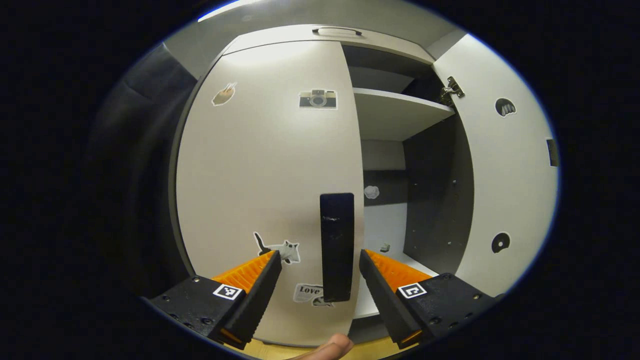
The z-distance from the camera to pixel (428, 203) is 0.34m.
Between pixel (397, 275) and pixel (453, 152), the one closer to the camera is pixel (397, 275).
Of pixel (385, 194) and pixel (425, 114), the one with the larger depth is pixel (385, 194).
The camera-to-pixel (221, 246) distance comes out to 0.16m.
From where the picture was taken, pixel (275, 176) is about 0.17m away.
